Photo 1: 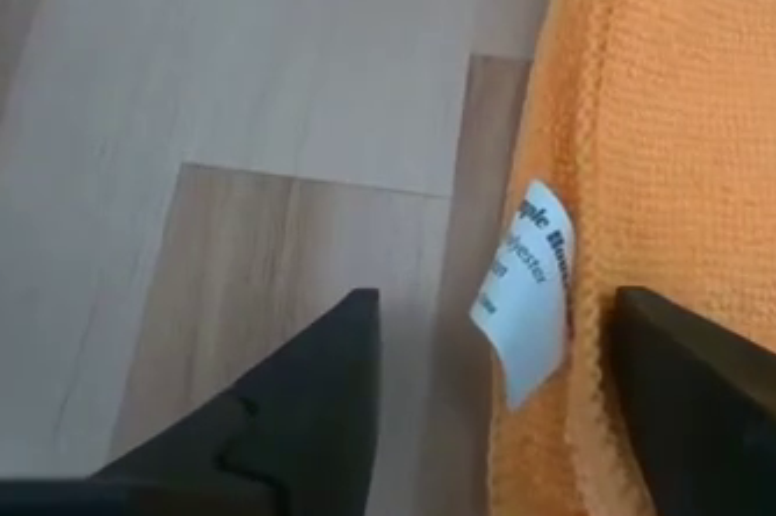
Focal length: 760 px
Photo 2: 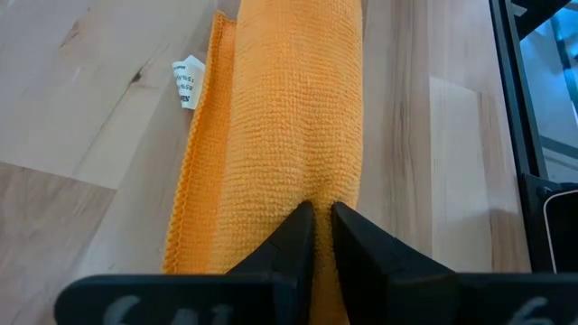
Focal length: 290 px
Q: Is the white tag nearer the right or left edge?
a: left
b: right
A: a
